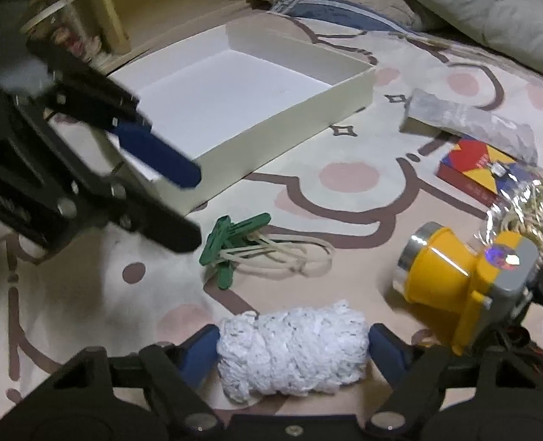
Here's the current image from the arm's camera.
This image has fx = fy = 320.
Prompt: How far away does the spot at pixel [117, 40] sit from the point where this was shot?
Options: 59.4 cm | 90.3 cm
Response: 59.4 cm

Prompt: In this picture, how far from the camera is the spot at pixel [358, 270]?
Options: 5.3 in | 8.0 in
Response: 8.0 in

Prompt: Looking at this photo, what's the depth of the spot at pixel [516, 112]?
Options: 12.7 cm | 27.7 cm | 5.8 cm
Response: 27.7 cm

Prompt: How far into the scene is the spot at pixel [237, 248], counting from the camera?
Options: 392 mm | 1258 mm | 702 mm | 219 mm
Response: 219 mm

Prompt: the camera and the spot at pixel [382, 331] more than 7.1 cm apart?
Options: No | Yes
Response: Yes

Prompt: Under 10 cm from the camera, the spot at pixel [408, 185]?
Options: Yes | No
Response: No

